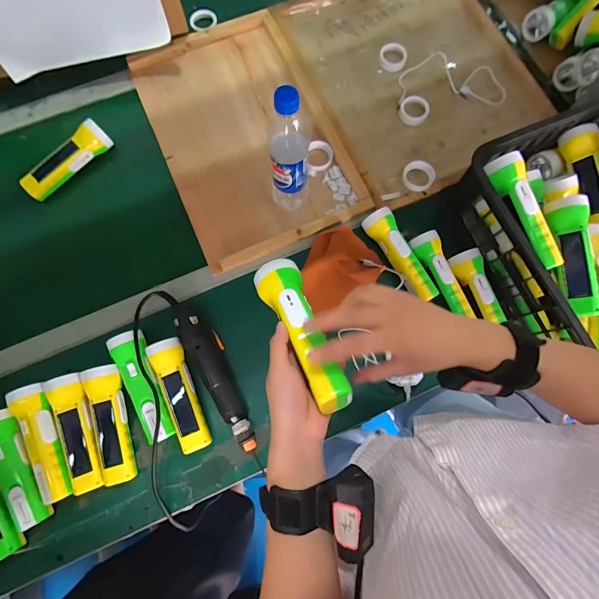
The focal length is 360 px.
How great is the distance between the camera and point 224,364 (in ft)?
1.894

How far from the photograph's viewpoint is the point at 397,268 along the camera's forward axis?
599 mm

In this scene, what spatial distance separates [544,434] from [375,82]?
0.672 metres

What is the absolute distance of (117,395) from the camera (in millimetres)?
545

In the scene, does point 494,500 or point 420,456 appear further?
point 420,456

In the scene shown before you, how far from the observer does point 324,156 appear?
666mm

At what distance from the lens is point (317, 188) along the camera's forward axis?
65.8cm

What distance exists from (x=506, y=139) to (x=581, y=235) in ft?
0.562

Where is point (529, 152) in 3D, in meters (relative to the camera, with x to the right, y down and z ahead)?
(0.403, -0.258, 0.636)

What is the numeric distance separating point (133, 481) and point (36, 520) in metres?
0.132

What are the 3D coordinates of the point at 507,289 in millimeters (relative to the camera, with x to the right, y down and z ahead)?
(340, -17, 594)

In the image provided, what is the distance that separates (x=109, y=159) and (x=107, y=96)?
12.9 centimetres

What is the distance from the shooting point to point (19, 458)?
0.525 m

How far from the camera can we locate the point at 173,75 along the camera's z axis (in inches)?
27.99

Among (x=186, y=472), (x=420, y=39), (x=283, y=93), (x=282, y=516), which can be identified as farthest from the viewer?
(x=420, y=39)

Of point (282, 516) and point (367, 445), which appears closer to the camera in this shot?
point (282, 516)

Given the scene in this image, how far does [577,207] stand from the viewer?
1.662ft

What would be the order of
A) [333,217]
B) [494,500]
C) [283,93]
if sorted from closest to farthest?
[494,500] → [283,93] → [333,217]

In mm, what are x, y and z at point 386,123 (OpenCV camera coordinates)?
(166, -334, 690)

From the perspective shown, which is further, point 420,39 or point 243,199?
point 420,39

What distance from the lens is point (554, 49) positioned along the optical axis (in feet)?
2.339

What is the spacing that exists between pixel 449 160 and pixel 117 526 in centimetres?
80.1

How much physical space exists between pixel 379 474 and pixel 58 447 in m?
0.462
